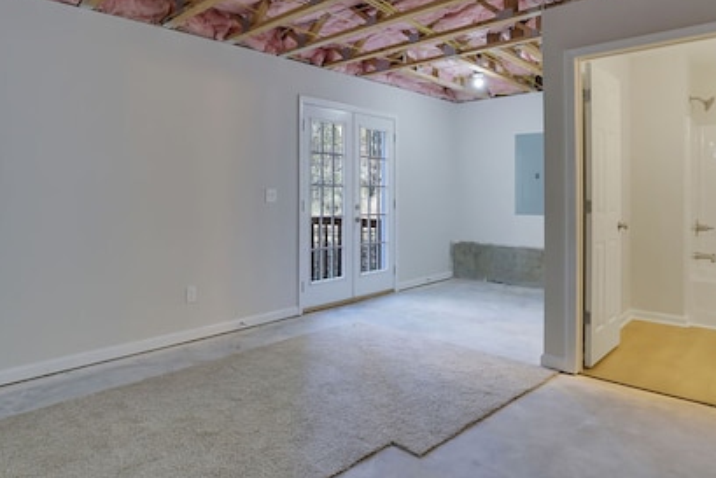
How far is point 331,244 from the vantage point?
17.9 feet

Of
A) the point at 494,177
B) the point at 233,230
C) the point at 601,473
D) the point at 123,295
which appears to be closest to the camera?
the point at 601,473

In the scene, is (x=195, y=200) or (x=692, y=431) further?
(x=195, y=200)

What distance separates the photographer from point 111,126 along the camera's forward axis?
3.41m

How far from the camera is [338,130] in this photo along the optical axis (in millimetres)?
5451

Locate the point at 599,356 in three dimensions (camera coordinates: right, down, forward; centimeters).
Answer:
(178, 86, 410)

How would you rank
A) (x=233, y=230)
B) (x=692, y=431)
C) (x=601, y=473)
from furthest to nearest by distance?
1. (x=233, y=230)
2. (x=692, y=431)
3. (x=601, y=473)

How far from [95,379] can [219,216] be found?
1.65 metres

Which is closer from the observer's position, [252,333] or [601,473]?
[601,473]

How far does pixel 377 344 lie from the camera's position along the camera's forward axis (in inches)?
167

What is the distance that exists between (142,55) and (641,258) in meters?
5.20

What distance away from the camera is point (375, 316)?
5185mm

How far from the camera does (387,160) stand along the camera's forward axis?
20.2 feet

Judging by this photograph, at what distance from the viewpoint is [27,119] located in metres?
2.97

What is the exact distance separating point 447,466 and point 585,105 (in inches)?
106

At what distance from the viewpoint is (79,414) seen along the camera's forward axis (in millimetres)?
2694

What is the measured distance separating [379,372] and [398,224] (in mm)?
3000

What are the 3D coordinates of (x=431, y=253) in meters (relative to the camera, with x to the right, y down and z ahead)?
(0.97, 0.16, 7.09)

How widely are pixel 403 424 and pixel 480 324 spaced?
2.36m

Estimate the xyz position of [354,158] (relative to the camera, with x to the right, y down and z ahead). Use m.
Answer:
(-0.07, -0.95, 5.64)

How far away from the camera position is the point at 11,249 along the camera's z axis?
2.98 meters

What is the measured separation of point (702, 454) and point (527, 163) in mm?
4691

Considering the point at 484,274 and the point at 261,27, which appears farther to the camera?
the point at 484,274
